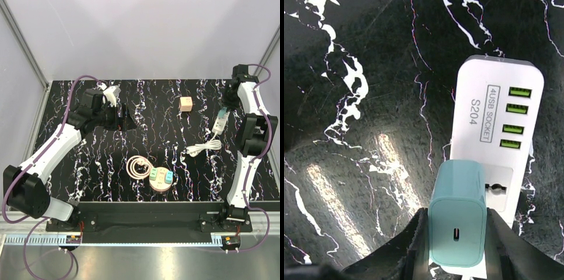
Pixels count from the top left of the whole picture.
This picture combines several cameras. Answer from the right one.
longest side of the teal plug at (457, 211) (centimeters) ... 5.7
the teal plug at (457, 211) aperture needed (centimeters) ... 2.6
depth order the white socket strip at (473, 156) vs the teal plug at (457, 211) - farther ... white socket strip
